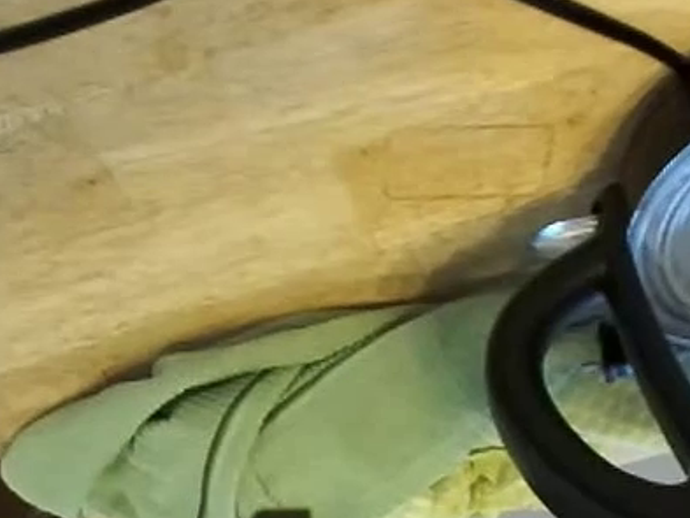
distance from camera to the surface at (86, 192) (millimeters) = 557
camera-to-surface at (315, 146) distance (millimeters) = 547
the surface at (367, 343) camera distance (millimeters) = 602
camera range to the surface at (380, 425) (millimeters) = 592
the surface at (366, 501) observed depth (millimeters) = 598
